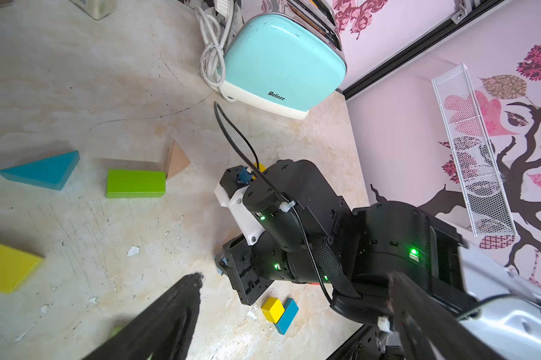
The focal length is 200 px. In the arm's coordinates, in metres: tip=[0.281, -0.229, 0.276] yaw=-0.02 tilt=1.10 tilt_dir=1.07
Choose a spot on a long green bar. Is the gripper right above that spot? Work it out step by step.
Long green bar: at (129, 183)
Spot straight below the gripper: (161, 277)
Error right in the image ≈ -0.066 m
Error up in the image ≈ 0.100 m
Image right, in the arm's axes = (cos(yaw), sin(yaw)) = (cos(-0.02), sin(-0.02)) = (1.000, -0.020)
Image up, in the arm's axes = (-sin(yaw), cos(yaw)) = (0.020, 1.000)
Move = error right × image right + error up × image up = -0.066 × (1.000, -0.020) + 0.100 × (0.020, 1.000) = (-0.064, 0.101) m
New position = tip + move = (0.281, -0.229) + (-0.064, 0.101) = (0.217, -0.128) m
Distance to move = √((-0.064)² + 0.101²) = 0.120 m
Lined up (within 0.02 m)? 0.120 ≥ 0.02, so no
